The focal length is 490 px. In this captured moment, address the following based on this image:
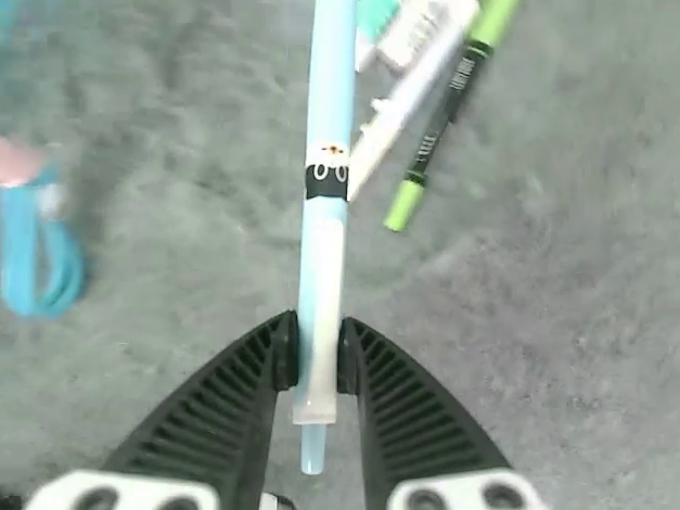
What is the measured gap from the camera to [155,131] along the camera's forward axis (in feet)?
0.814

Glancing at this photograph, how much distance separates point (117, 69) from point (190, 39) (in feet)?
0.127

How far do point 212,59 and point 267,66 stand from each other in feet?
0.089

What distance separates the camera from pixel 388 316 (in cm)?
26.8

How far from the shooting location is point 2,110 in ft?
0.799

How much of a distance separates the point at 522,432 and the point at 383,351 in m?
0.206

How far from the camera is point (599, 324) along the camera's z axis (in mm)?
275

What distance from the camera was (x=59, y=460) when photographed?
0.270m

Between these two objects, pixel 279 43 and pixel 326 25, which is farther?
pixel 279 43

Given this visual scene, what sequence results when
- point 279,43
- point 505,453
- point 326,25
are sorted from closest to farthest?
1. point 326,25
2. point 279,43
3. point 505,453

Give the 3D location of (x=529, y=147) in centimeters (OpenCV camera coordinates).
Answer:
(10.1, -5.7, 25.8)

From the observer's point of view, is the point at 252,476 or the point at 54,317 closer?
the point at 252,476

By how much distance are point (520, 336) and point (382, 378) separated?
0.190 meters

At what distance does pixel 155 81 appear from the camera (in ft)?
0.802

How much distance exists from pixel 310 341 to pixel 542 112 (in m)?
0.197

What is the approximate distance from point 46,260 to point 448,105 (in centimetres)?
22.1

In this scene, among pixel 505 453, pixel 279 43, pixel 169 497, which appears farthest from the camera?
pixel 505 453

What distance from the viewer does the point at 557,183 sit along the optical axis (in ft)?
0.860

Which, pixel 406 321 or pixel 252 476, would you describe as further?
pixel 406 321

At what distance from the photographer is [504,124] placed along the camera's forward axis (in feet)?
0.840

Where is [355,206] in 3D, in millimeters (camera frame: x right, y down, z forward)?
(8, -26, 259)

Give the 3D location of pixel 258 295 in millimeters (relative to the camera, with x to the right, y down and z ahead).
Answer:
(-44, 22, 263)

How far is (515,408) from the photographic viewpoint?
11.01 inches
